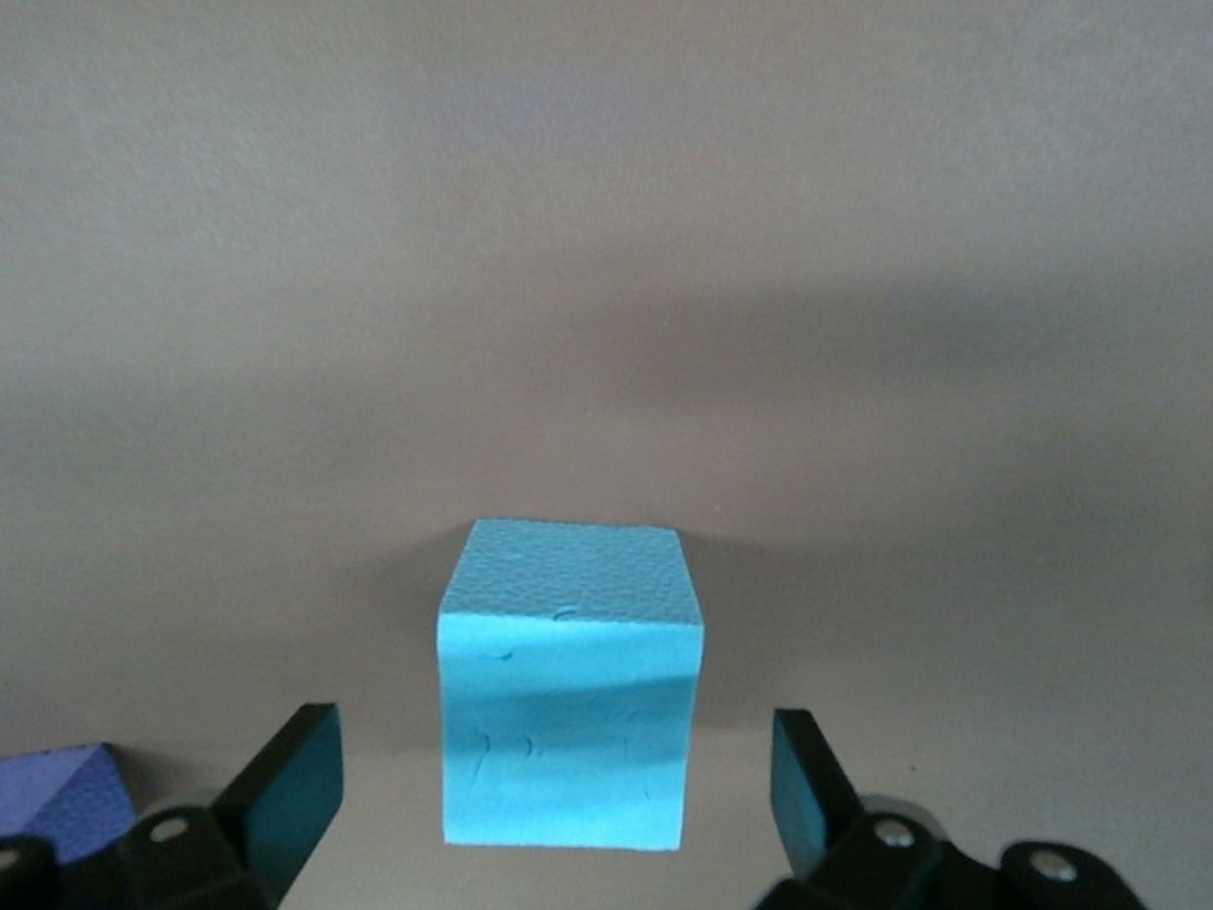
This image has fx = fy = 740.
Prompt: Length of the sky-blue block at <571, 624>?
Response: 8.1 cm

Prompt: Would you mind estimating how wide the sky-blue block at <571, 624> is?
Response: 5.7 cm

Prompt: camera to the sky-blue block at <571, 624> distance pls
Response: 16.2 cm

